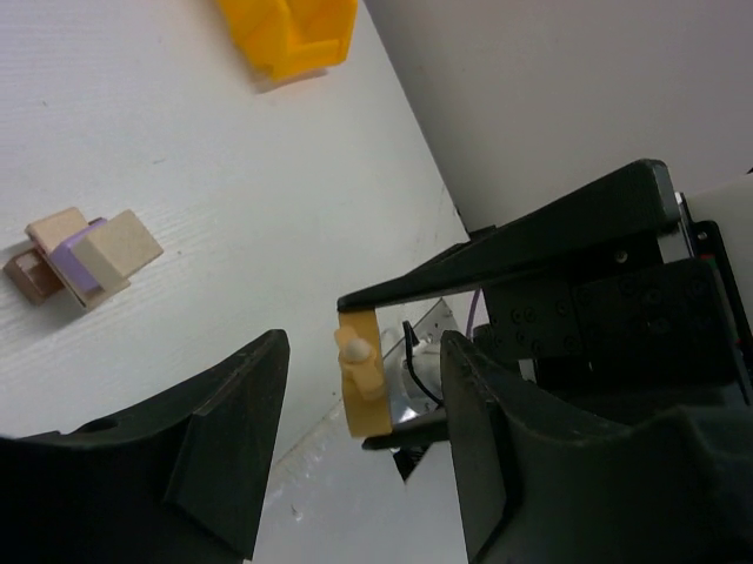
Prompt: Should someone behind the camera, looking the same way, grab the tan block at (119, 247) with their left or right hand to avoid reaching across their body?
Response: left

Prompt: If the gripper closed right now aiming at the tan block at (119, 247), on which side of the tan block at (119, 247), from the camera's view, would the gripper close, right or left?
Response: right

